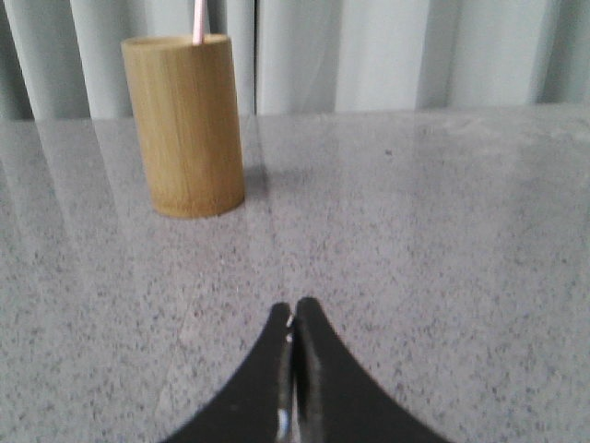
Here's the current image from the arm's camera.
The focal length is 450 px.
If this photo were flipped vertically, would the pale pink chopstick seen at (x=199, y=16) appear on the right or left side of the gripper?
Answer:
Left.
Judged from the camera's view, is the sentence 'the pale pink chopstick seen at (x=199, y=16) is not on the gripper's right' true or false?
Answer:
True.
